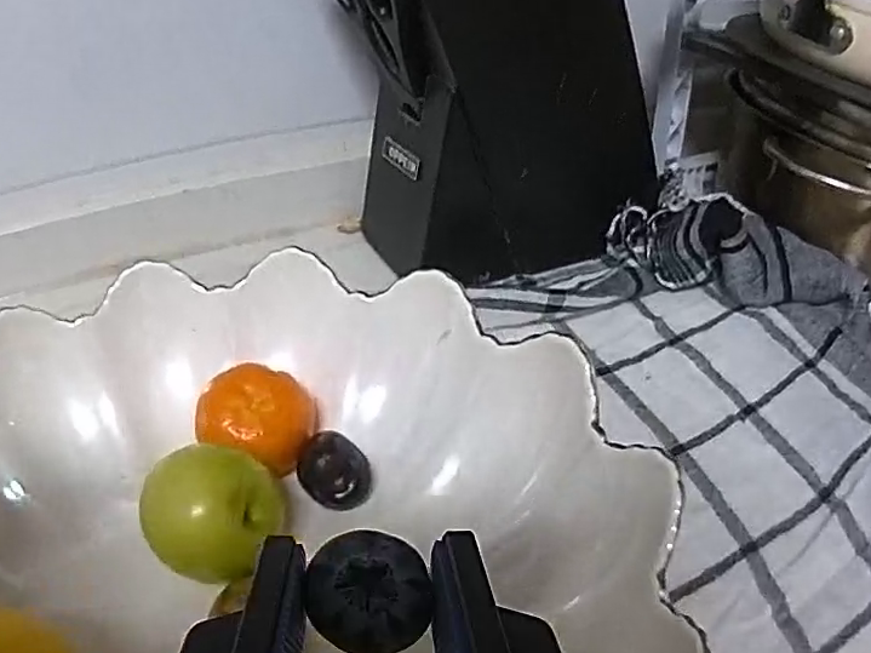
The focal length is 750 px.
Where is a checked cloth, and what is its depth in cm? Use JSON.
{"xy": [841, 448], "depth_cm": 29.1}
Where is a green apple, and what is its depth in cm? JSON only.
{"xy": [211, 509], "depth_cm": 23.2}
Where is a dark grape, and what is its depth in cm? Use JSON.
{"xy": [334, 469], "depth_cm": 27.1}
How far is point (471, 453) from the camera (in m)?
0.273
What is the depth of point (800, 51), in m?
0.351
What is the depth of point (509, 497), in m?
0.257
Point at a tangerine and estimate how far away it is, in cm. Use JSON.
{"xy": [253, 414], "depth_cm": 27.6}
